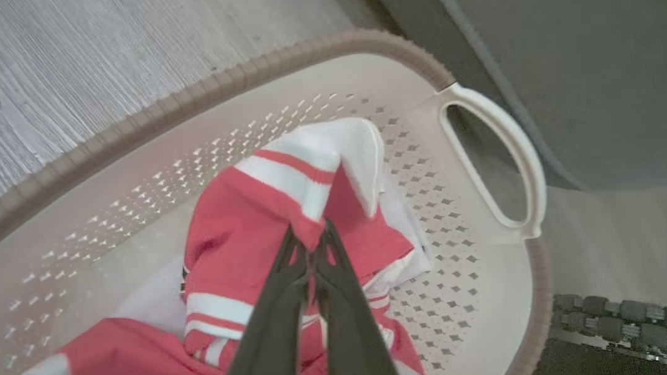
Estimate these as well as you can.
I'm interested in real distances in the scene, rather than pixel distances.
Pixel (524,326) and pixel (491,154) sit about 221 millimetres from each other.
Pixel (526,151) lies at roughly 178 millimetres from the camera.
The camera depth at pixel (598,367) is 323 millimetres.
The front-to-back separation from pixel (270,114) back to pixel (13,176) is 49 millimetres.
